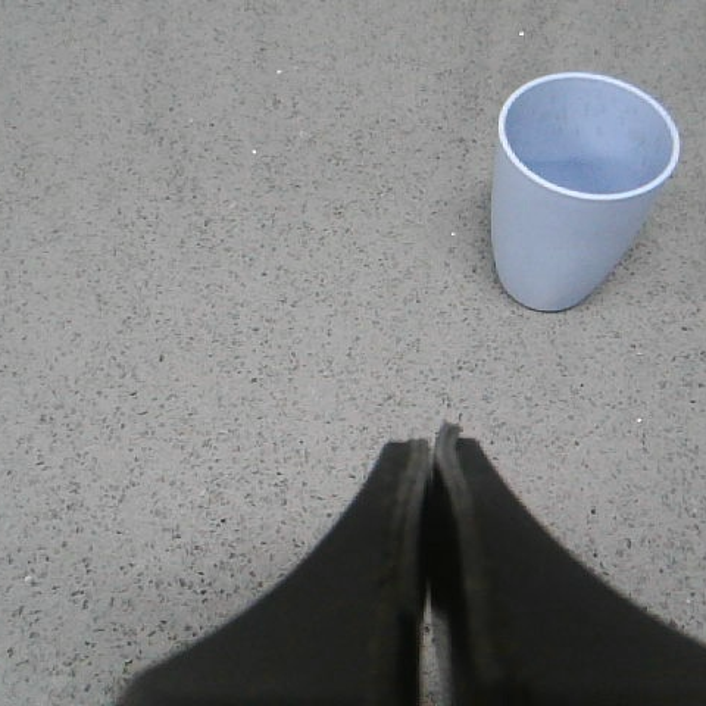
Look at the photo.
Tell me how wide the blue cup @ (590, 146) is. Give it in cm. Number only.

6.9

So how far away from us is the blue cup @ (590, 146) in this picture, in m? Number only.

0.363

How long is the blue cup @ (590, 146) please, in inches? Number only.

4.5

